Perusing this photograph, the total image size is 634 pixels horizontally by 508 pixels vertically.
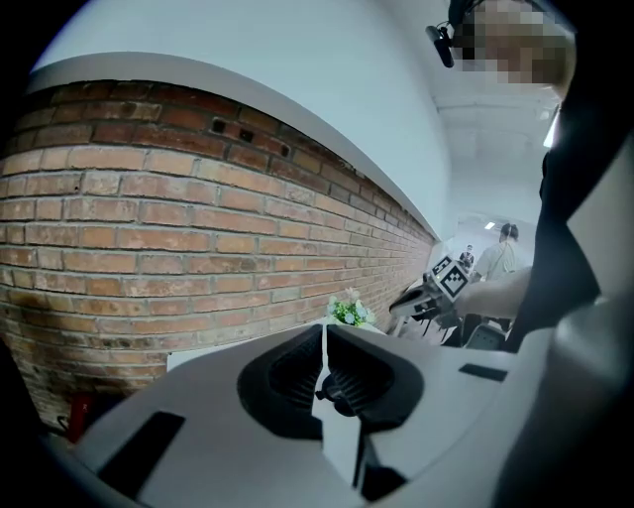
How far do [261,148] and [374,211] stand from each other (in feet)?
2.097

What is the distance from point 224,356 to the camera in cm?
6.2

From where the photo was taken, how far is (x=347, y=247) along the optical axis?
690mm

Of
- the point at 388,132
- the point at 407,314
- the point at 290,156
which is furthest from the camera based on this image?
the point at 388,132

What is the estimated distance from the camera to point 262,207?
397 mm

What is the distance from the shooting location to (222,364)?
0.055 m

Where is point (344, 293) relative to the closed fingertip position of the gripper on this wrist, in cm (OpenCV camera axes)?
(12.5, 15.6, 66.0)

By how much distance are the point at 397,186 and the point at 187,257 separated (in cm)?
81.2

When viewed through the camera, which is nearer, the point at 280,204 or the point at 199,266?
the point at 199,266

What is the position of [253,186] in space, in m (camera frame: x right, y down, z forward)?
(-0.178, -0.183, 0.363)

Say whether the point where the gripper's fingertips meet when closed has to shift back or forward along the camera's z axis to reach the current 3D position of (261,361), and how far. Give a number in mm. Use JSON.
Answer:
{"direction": "back", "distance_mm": 49}

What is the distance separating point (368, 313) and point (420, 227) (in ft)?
4.860

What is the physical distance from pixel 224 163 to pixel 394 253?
3.901 ft

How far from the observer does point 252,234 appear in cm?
39.7

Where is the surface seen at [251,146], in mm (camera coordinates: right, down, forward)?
(-181, -286, 327)

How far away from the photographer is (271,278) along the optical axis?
471mm

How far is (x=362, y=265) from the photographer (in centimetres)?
82.2

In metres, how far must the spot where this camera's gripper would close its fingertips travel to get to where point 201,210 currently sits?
0.379

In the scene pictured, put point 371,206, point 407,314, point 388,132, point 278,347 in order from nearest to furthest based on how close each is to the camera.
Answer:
point 278,347 < point 407,314 < point 388,132 < point 371,206

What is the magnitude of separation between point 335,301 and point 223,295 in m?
0.393

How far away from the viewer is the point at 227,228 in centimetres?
34.9

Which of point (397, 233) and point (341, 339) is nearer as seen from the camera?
point (341, 339)

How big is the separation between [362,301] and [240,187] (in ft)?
2.979

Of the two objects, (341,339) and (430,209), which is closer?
(341,339)

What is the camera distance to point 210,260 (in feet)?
1.105

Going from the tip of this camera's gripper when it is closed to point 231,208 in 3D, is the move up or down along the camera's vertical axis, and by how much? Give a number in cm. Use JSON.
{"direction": "up", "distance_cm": 16.9}

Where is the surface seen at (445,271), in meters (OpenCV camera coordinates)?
(0.266, 0.037, 0.259)
